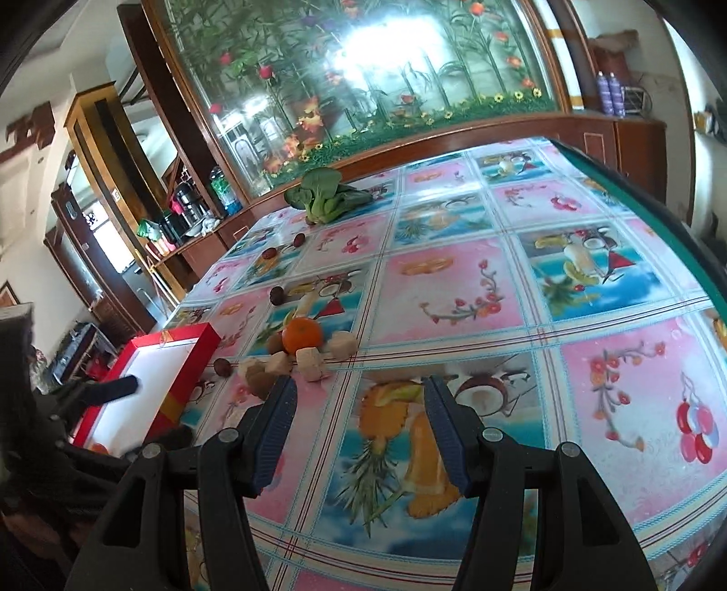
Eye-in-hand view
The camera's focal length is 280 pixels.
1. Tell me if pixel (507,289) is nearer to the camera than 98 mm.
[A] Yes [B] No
B
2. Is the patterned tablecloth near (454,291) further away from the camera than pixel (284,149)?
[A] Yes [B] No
B
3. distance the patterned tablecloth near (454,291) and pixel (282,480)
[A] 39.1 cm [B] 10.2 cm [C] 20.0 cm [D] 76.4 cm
C
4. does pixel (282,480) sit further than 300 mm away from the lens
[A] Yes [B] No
B
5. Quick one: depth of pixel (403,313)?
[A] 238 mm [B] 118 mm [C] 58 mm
A
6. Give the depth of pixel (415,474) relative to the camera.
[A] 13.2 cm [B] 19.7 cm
A
